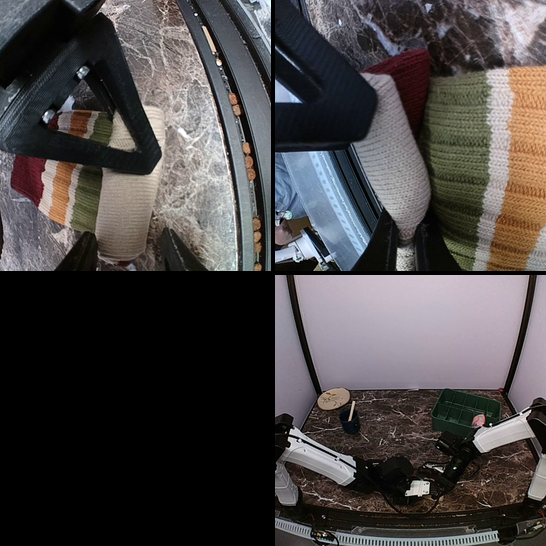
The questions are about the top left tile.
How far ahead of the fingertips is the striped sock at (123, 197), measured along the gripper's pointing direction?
0.7 in

